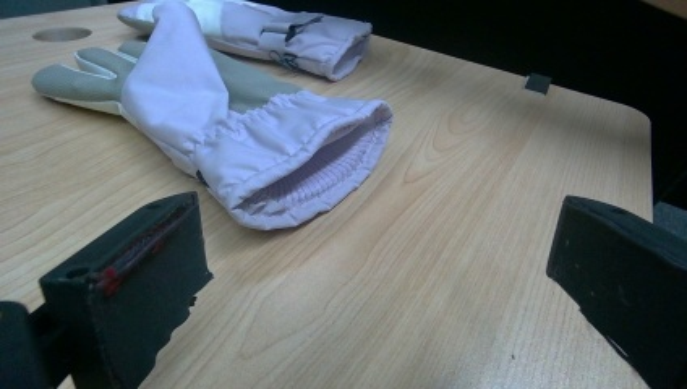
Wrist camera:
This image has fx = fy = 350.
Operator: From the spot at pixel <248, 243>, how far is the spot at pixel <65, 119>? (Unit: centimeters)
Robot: 17.5 cm.
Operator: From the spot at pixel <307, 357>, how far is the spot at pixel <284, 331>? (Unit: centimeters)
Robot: 1.3 cm.
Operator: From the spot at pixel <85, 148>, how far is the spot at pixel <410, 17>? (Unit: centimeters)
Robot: 36.7 cm.
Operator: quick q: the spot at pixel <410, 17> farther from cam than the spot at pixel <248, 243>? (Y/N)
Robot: Y.
